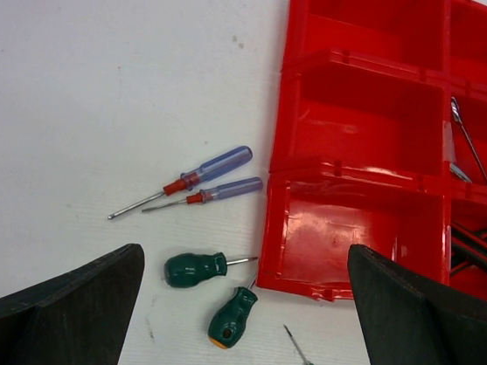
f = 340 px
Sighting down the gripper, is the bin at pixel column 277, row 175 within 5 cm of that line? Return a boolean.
false
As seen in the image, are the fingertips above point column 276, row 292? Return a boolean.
true
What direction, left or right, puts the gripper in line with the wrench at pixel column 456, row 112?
right
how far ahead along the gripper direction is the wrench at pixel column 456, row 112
23.9 cm
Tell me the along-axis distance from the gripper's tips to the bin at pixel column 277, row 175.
17.1 cm
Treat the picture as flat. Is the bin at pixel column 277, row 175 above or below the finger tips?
above
